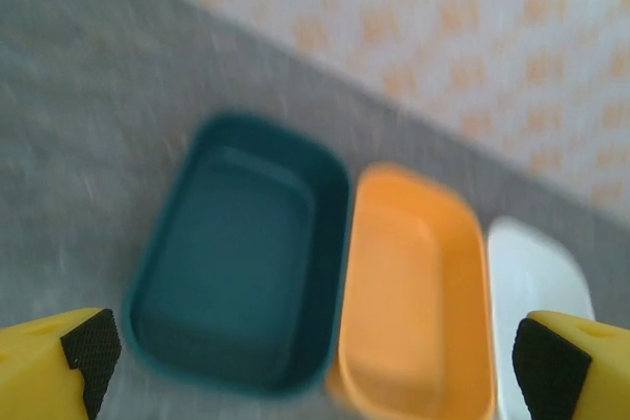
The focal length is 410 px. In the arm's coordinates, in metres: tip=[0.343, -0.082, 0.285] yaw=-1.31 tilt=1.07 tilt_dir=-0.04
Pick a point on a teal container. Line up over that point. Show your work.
Teal container: at (234, 300)
Where the gripper would land: (149, 392)
Gap right in the image ≈ 0.058 m
Gap up in the image ≈ 0.075 m
Image right, in the arm's axes = (cos(yaw), sin(yaw)) = (cos(-1.31), sin(-1.31)) = (0.258, -0.966)
Image up, in the arm's axes = (-sin(yaw), cos(yaw)) = (0.966, 0.258)
Move = gap right × image right + gap up × image up = 0.058 × (0.258, -0.966) + 0.075 × (0.966, 0.258) = (0.087, -0.037) m
Target = tip + move = (0.343, -0.082) + (0.087, -0.037) = (0.430, -0.119) m
Distance to move = √(0.087² + (-0.037)²) = 0.095 m
Lined up already (within 0.02 m)? 0.095 ≥ 0.02, so no
